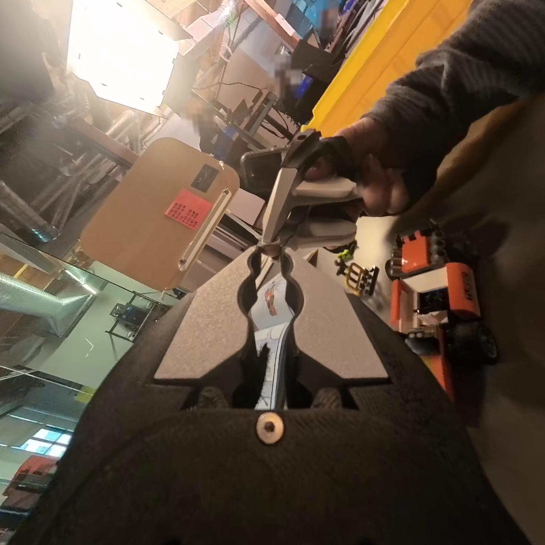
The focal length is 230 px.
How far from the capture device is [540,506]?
0.274ft

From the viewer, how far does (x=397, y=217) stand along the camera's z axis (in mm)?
235

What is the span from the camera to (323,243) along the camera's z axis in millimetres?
181

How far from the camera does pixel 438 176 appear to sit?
0.706ft

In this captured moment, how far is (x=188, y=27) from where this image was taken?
13.157 ft

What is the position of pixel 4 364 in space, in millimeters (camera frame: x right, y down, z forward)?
(-5053, 1731, 4310)

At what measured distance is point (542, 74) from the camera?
158mm

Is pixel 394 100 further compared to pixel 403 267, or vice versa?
pixel 394 100

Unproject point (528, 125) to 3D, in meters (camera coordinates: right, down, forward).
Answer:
(0.185, -0.106, 0.165)

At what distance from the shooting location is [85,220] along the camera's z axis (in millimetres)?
3412

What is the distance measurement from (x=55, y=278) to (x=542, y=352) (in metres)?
5.799

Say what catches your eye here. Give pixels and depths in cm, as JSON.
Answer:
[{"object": "red note", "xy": [192, 209], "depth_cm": 53.0}]

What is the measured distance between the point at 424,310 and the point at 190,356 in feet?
0.484

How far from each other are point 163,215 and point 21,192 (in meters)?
3.396

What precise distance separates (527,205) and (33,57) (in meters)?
3.580

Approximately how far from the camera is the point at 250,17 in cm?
494.2

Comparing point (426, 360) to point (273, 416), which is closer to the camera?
point (273, 416)

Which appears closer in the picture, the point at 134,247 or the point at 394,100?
the point at 394,100
